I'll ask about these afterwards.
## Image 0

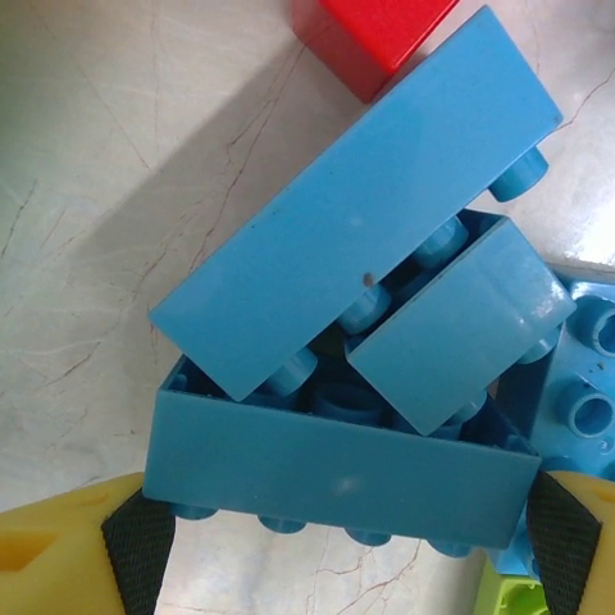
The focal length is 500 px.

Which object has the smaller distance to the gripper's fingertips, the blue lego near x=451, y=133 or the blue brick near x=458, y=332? the blue brick
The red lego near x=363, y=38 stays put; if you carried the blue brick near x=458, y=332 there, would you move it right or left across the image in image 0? left
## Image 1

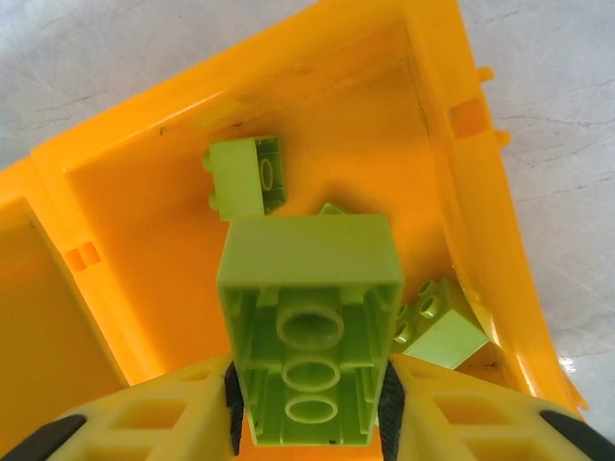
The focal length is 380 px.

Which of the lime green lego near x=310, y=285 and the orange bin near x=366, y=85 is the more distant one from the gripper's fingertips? the orange bin
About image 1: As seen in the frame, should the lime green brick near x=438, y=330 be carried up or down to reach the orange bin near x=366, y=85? up
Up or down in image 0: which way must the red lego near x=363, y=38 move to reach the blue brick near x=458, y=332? down
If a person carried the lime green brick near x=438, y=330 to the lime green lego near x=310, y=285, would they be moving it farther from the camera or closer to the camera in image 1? closer
